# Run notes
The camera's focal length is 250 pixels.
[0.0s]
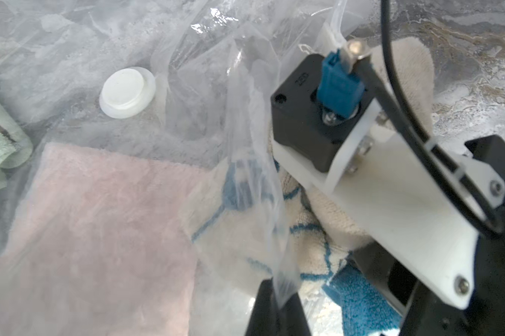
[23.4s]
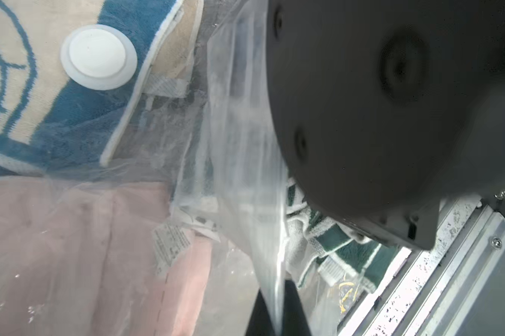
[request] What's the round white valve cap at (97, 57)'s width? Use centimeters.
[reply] 6.9
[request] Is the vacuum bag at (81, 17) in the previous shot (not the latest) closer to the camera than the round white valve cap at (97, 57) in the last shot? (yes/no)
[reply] no
